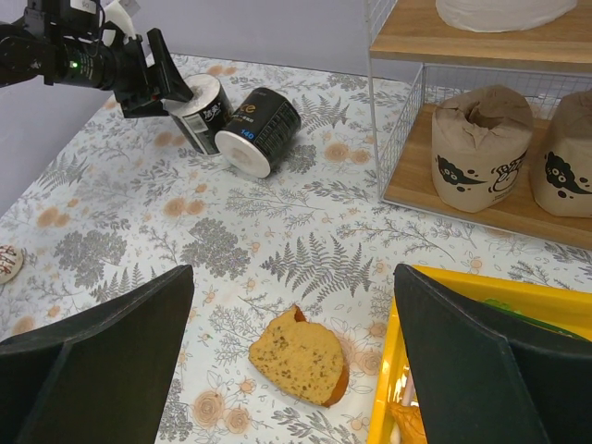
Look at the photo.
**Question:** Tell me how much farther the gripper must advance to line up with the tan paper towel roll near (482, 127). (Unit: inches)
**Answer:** 10.5 in

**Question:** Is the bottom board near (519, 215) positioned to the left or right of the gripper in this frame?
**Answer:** right

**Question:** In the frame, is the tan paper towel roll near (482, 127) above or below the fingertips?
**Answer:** above

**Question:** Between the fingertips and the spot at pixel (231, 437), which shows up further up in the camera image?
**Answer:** the fingertips

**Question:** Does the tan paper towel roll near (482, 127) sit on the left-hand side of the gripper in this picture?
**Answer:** no

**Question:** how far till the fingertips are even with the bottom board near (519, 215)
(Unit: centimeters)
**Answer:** 22.0 cm

